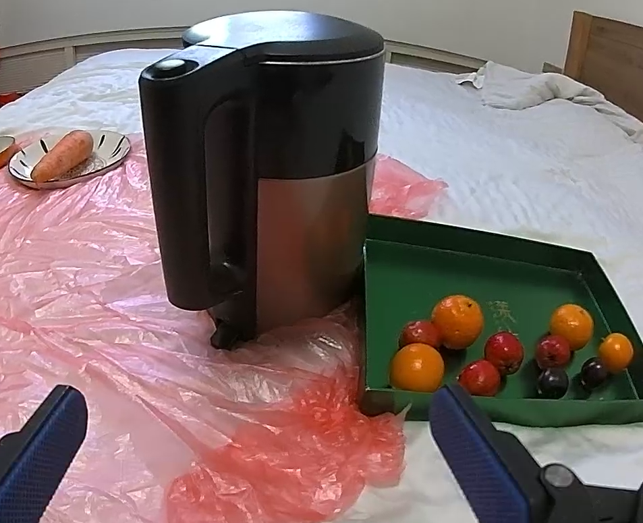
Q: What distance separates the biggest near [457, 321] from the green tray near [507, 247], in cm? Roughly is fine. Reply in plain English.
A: It comes to 18cm.
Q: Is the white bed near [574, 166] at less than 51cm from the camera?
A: no
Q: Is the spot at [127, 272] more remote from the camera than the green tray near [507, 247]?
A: no
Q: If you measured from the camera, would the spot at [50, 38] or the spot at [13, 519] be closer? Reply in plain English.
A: The spot at [13, 519] is in front.
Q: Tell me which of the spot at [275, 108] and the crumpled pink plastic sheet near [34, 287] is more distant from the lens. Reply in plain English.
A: I'd go with the crumpled pink plastic sheet near [34, 287].
